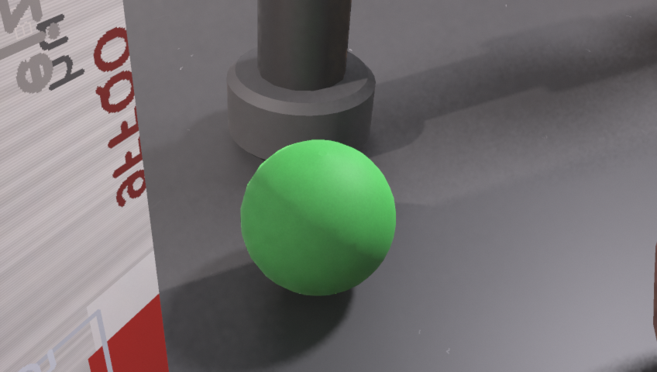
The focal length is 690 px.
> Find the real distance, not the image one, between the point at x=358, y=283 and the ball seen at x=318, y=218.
35 millimeters
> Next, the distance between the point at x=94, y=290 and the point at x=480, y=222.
181 millimeters
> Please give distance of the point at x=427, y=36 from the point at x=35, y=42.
353 millimeters
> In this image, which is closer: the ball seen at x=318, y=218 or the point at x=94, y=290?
the point at x=94, y=290
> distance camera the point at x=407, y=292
264 millimeters
